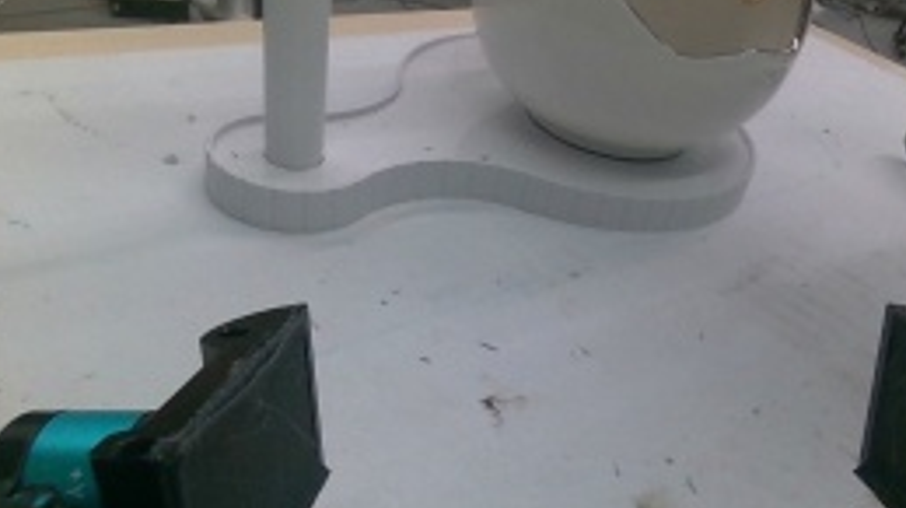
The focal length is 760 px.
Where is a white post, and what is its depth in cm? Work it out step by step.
Position in the image: (285, 64)
Edges: (264, 47), (327, 47)
Size in pixels = 327 - 264 = 63 px
Physical size ≈ 2.0 cm
Depth = focal length × physical size / size in pixels = 760 × 2.0 / 63 = 24.1 cm
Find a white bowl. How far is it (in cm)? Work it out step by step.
Position in the image: (634, 96)
Edges: (481, 29), (787, 66)
Size in pixels = √((787 - 481)² + (66 - 29)²) = 308 px
Physical size ≈ 11.7 cm
Depth = focal length × physical size / size in pixels = 760 × 11.7 / 308 = 28.9 cm
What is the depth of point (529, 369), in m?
0.231
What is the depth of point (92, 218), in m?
0.241
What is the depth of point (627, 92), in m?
0.276
